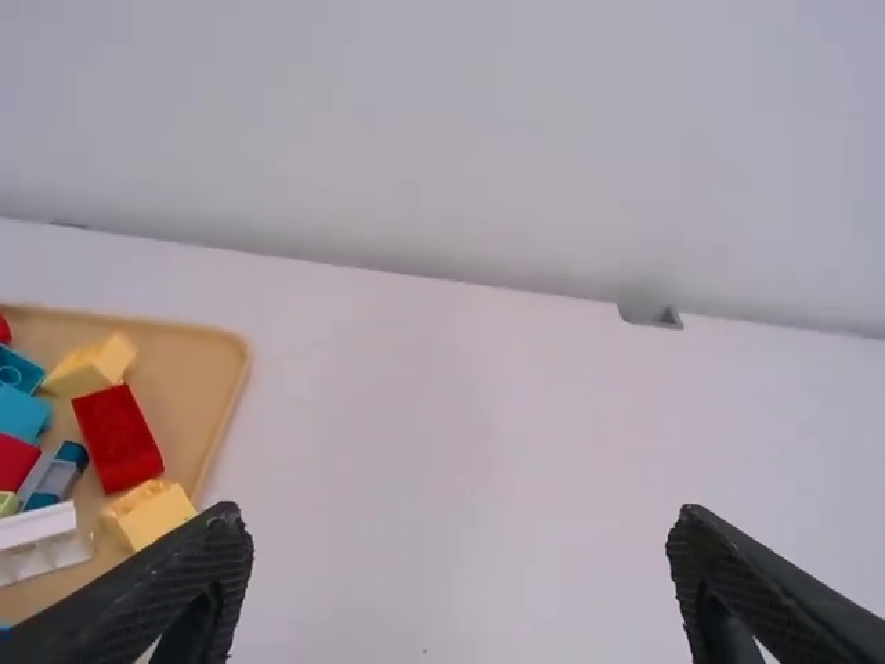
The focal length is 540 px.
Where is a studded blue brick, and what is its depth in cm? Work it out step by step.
Position in the image: (25, 415)
Endpoints: (12, 436), (29, 394)
Size in pixels = √((29 − 12)² + (436 − 394)²) = 45 px
Physical size ≈ 2.7 cm
Depth = focal length × physical size ÷ size in pixels = 540 × 2.7 ÷ 45 = 32.4 cm
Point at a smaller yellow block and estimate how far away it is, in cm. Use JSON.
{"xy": [155, 508], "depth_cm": 27.1}
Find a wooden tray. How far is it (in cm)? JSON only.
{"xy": [185, 376], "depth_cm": 38.4}
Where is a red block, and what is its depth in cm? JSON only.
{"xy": [125, 450], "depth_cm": 30.8}
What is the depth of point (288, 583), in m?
0.292
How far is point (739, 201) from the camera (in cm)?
51.6
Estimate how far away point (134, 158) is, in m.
0.480
